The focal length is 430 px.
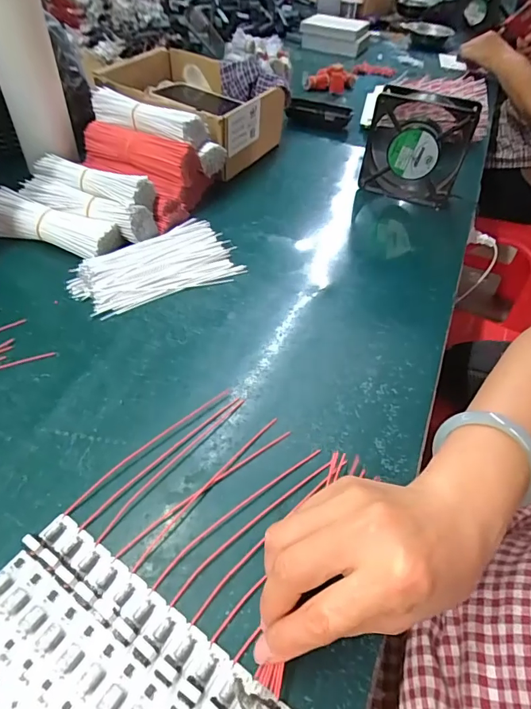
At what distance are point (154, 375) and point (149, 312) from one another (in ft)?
0.255

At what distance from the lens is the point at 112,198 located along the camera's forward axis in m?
0.464

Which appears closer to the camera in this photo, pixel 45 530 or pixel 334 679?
pixel 334 679

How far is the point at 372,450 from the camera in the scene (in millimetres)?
321

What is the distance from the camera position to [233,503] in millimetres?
287

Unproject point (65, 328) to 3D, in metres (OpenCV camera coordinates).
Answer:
(-0.181, -0.023, 0.391)

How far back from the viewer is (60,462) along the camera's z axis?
30.1cm

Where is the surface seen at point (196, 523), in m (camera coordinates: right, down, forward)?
(-0.044, 0.108, 0.277)

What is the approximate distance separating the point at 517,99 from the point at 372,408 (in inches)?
38.47

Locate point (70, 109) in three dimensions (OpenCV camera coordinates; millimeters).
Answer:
(-251, -315, 558)

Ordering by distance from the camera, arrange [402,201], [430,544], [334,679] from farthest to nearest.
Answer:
1. [402,201]
2. [334,679]
3. [430,544]

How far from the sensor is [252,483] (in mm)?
297

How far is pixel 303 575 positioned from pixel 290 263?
330 millimetres

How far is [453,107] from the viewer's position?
19.13 inches

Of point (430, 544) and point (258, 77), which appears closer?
point (430, 544)

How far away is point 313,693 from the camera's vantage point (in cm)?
22.3

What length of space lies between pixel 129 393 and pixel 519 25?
121.3 centimetres

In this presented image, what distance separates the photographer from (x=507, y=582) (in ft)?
0.942

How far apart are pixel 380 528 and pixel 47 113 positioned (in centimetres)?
57.7

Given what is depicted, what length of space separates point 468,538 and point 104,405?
0.261 meters

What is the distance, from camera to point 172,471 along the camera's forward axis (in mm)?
302

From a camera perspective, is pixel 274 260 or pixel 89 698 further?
pixel 274 260

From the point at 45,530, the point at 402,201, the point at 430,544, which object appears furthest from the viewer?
the point at 402,201
